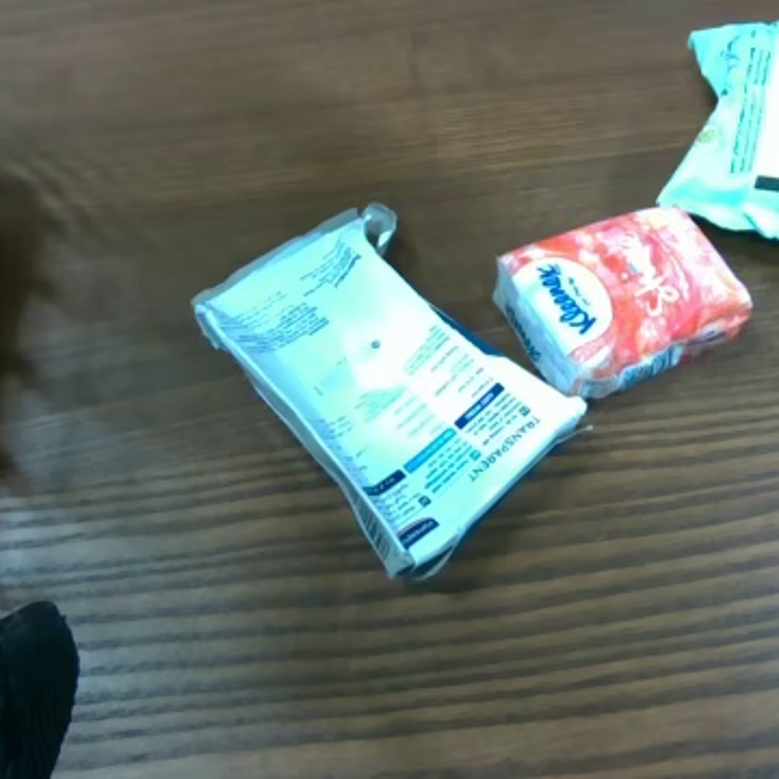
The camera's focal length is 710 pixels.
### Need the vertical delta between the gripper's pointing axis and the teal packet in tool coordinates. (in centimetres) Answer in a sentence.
Relative to where the jaws point in the wrist view, the teal packet is 2.8 centimeters up.

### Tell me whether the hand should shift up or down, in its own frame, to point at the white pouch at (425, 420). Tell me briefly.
It's down.

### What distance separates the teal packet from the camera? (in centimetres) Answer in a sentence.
Seen from the camera, the teal packet lies at a depth of 26.9 centimeters.

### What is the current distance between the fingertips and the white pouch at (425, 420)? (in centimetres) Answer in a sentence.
The distance from the fingertips to the white pouch at (425, 420) is 12.0 centimeters.

